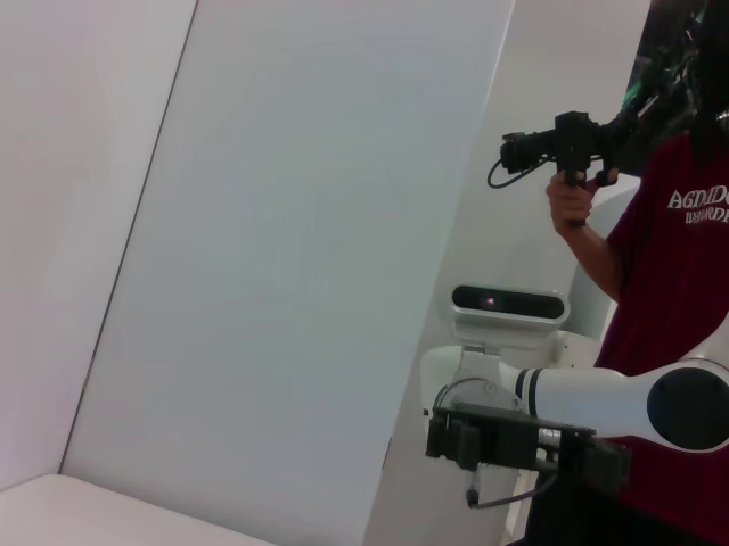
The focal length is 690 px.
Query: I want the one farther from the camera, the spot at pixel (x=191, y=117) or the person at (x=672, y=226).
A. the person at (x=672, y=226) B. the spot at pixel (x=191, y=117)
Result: A
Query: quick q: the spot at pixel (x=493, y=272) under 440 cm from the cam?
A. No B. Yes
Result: B
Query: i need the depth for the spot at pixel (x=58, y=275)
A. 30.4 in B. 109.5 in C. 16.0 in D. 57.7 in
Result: A
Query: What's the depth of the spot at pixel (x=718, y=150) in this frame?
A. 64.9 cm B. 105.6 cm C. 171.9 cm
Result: B
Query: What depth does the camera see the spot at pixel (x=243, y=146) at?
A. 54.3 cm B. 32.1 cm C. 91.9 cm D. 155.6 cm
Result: C
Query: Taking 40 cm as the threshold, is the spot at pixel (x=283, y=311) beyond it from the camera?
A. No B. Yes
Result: B
